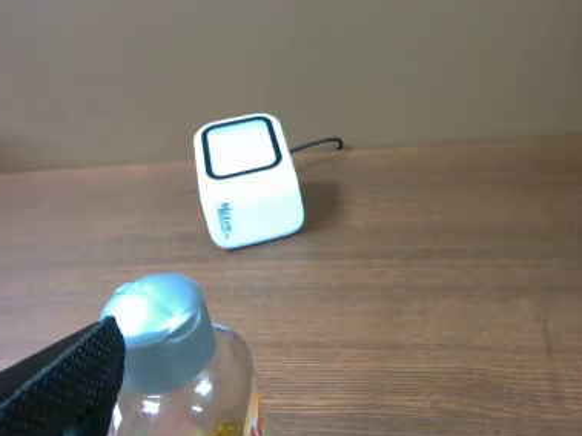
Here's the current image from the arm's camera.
The gripper should point straight at the bottle. How far must it move in each in-plane direction? No need to be exact.
left: 5 cm; down: 6 cm

